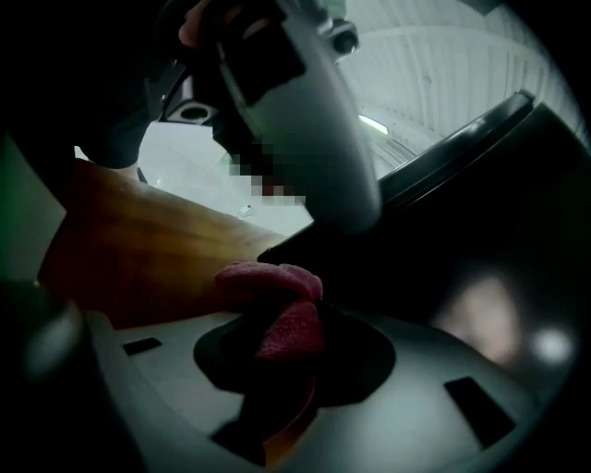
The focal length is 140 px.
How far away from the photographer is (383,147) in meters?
3.149

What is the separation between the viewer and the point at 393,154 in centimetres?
289.7

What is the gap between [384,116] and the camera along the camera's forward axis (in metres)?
2.263

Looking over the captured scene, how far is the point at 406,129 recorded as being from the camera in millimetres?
2019

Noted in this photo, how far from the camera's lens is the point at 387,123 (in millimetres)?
2413

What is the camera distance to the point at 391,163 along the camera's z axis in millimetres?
3118

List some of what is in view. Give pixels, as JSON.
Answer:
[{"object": "cloth", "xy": [297, 332]}, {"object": "dark fridge", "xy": [479, 231]}]
